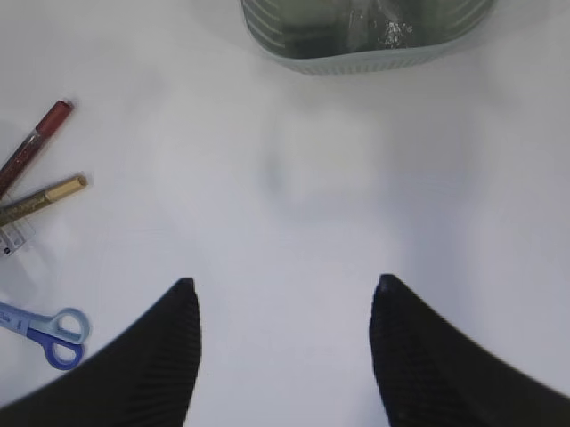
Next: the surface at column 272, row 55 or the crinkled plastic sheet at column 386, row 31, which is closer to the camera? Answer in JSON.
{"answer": "surface at column 272, row 55"}
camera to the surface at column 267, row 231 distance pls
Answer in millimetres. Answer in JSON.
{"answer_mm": 358}
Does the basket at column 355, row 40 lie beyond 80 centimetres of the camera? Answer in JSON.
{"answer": false}
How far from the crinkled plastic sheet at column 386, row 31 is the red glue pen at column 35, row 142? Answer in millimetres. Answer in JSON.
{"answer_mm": 306}
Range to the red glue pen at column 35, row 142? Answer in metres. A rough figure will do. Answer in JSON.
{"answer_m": 0.38}
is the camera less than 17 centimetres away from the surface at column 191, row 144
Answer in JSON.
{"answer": false}
